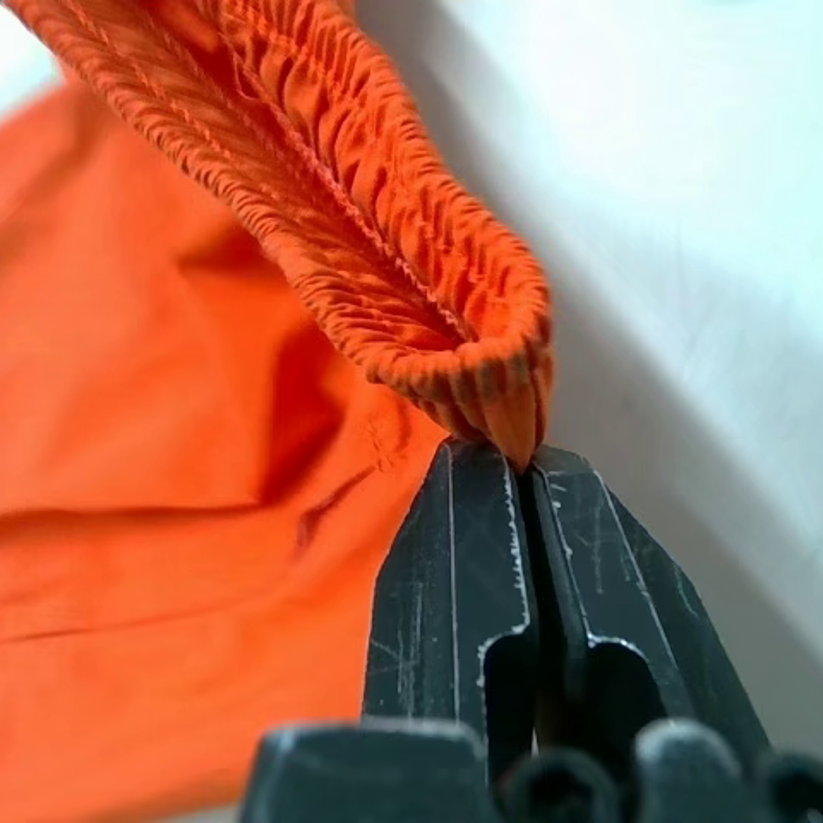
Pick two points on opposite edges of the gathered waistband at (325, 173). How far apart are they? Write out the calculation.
Actual size ≈ 3.3 cm
Edge pixels: (257, 239), (408, 94)
Apparent size = √((408 - 257)² + (239 - 94)²) = 209 px
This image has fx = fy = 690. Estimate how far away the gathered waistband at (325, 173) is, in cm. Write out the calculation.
Distance = focal length · actual size / apparent size = 690 · 3.3 / 209 = 10.9 cm
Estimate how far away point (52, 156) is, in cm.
19.7
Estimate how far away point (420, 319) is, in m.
0.09
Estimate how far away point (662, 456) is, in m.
0.12
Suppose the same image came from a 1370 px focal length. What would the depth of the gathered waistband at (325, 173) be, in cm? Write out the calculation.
Distance = focal length · actual size / apparent size = 1370 · 3.3 / 209 = 21.6 cm
